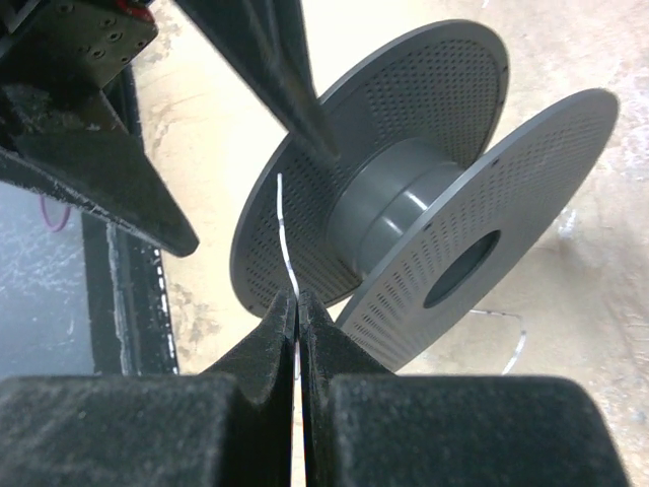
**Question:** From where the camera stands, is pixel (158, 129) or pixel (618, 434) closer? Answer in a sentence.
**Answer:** Looking at pixel (158, 129) and pixel (618, 434), the camera sits closer to pixel (618, 434).

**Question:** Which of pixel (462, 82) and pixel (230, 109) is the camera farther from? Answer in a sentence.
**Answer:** Comparing pixel (230, 109) and pixel (462, 82), the more distant object is pixel (230, 109).

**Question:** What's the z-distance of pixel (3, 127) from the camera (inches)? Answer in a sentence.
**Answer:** The depth of pixel (3, 127) is 5.0 inches.

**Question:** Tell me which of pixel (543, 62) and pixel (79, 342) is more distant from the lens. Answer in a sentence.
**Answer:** Looking at pixel (543, 62) and pixel (79, 342), the one further back is pixel (79, 342).

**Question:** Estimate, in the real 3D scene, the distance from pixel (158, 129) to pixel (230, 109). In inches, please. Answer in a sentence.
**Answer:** The real-world distance between pixel (158, 129) and pixel (230, 109) is approximately 4.1 inches.

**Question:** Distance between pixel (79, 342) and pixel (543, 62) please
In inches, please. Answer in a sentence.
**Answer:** A straight line from pixel (79, 342) to pixel (543, 62) would be 20.6 inches long.

